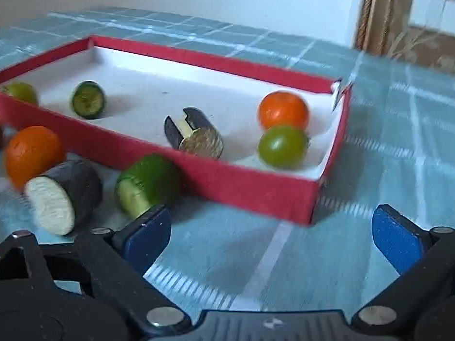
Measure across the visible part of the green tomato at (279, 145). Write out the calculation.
Physical size ≈ 3.4 cm
Edges: (260, 139), (305, 154)
Size in pixels = √((305 − 260)² + (154 − 139)²) = 47 px
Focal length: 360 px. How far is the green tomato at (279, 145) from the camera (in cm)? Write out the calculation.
Depth = focal length × physical size ÷ size in pixels = 360 × 3.4 ÷ 47 = 26.0 cm
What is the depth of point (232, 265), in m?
0.18
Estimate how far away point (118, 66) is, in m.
0.40
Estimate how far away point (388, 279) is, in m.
0.18
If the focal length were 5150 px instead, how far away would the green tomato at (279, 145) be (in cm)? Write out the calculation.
Depth = focal length × physical size ÷ size in pixels = 5150 × 3.4 ÷ 47 = 372.6 cm
